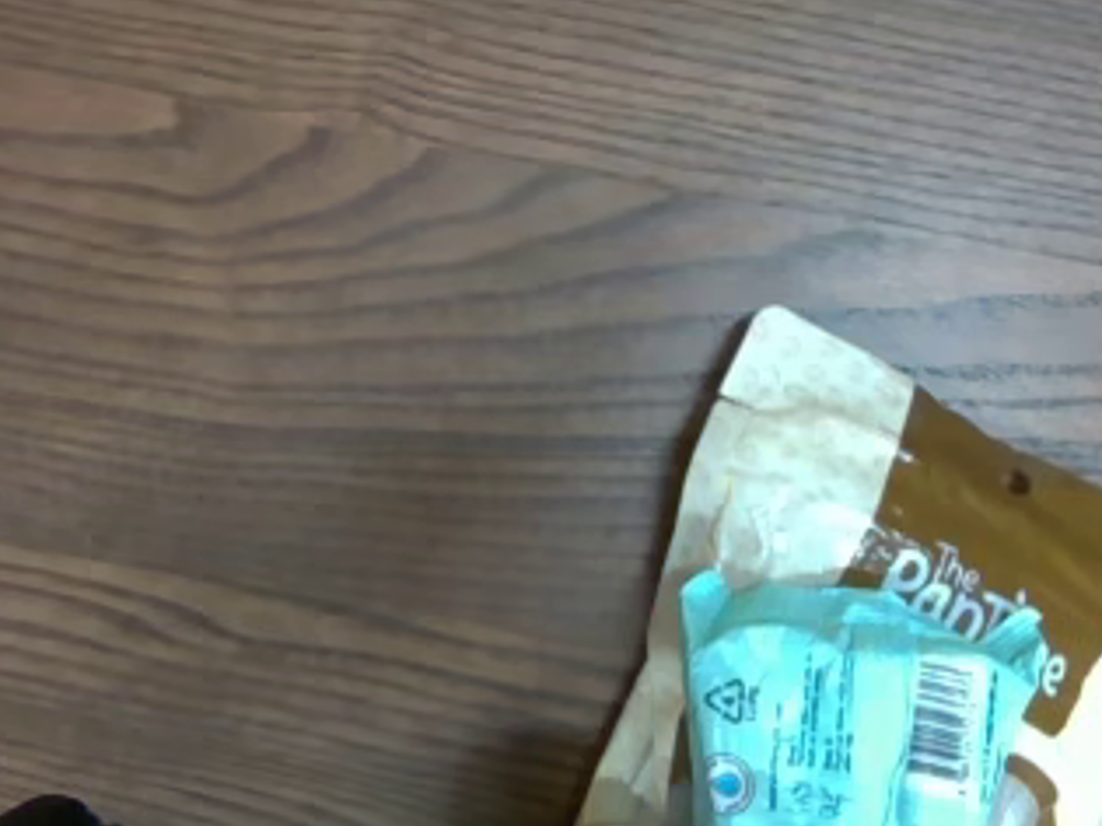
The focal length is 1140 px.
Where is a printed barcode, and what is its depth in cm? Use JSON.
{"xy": [949, 708], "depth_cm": 24.3}
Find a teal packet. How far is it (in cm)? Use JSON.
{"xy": [855, 708], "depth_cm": 24.3}
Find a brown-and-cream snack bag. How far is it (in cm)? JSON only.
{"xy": [848, 491], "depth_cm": 26.2}
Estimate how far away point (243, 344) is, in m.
0.297
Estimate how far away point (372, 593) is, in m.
0.297
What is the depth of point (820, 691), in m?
0.245
